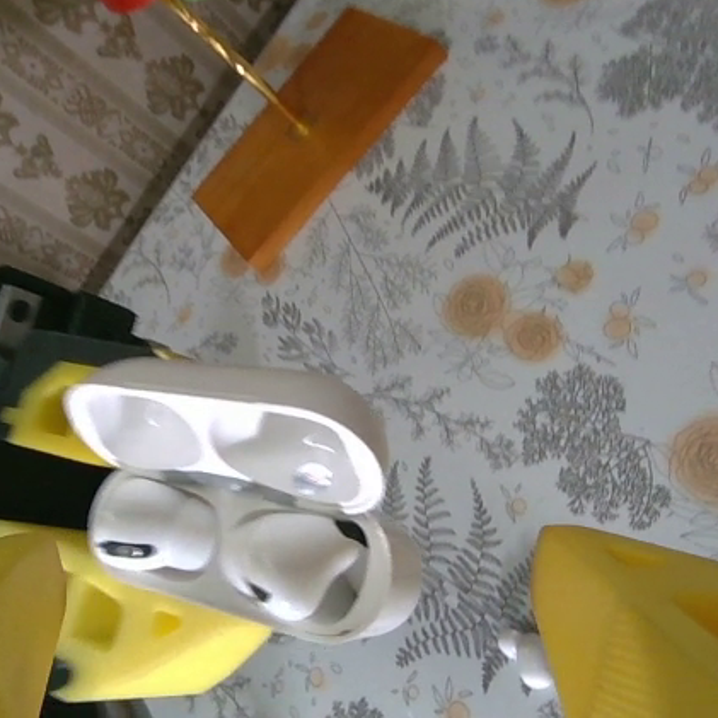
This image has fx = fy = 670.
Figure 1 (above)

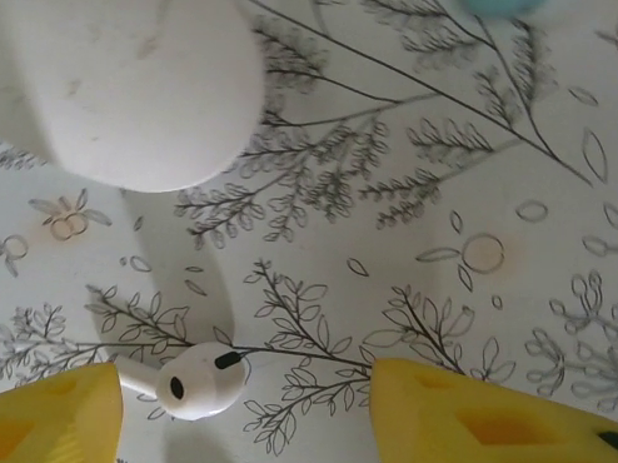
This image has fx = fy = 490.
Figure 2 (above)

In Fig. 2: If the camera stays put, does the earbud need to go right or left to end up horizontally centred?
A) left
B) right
B
